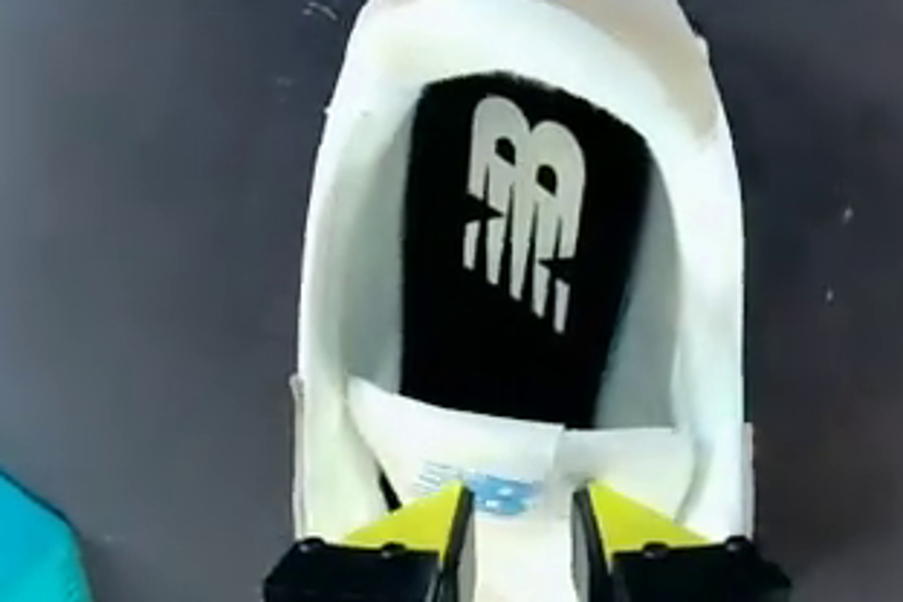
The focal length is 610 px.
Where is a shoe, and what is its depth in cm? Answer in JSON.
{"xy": [522, 250], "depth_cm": 15.5}
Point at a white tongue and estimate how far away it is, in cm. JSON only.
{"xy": [522, 452], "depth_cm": 10.8}
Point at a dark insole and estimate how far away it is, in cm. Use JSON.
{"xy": [528, 180], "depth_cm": 15.2}
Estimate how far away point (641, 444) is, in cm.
11.3
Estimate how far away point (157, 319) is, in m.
0.218
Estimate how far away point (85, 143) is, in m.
0.203
